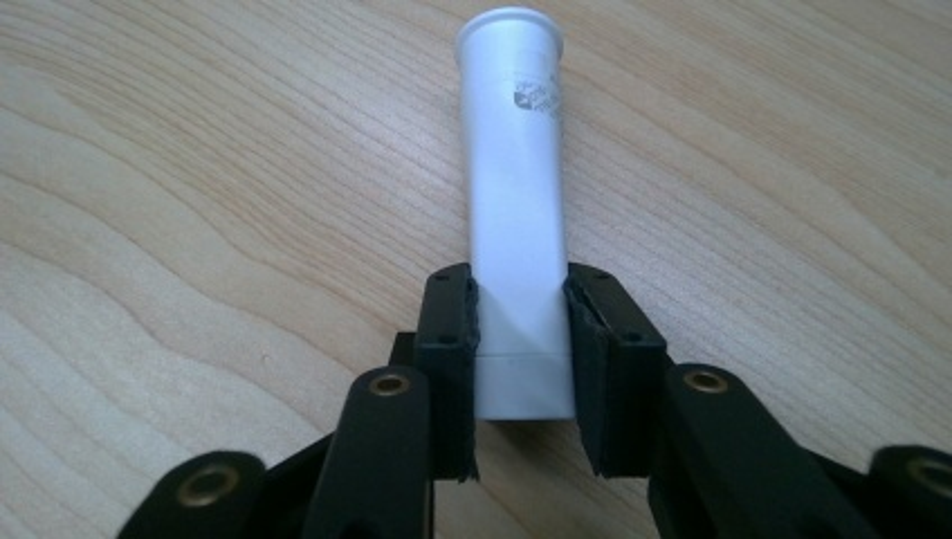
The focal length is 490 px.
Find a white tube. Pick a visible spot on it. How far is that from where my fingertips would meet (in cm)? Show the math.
Where the fingertips would meet: pixel (513, 306), depth ≈ 11.2 cm
White tube: pixel (515, 178), depth ≈ 8.6 cm
Ahead = object depth − fingertip depth = 8.6 − 11.2 = -2.6 cm
Right of the fingertips ≈ -0.2 cm
Down from the fingertips ≈ -2.5 cm
Distance = √(ahead² + right² + down²) = √((-2.6)² + (-0.2)² + (-2.5)²) = 3.6 cm
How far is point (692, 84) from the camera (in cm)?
13.3
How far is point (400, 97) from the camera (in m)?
0.132
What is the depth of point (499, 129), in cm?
8.8
